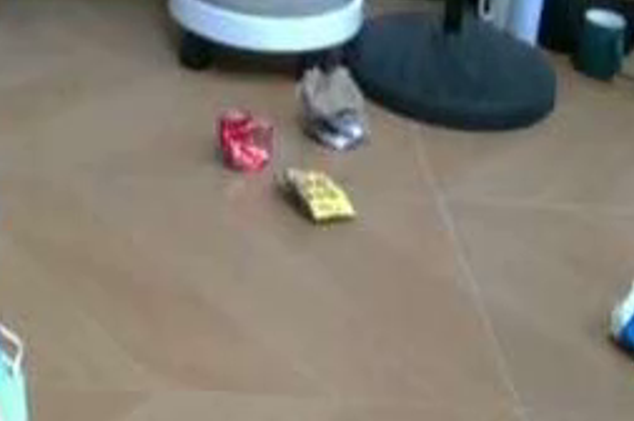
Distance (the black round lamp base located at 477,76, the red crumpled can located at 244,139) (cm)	52.3
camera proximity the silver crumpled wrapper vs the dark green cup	silver crumpled wrapper
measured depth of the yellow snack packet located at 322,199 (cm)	118.9
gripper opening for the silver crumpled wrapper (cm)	11.0
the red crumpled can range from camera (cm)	128.7
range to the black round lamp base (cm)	154.5
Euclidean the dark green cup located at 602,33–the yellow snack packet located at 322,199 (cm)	81.8
